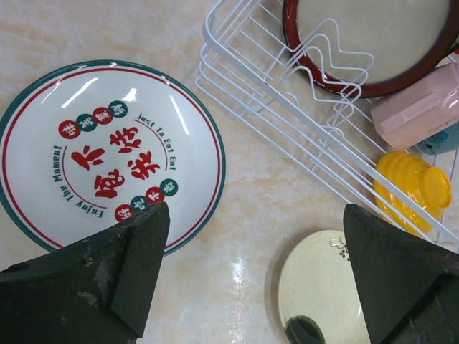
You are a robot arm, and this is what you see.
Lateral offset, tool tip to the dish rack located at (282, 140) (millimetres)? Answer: right: 36 millimetres
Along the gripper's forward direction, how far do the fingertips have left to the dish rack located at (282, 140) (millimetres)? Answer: approx. 208 millimetres
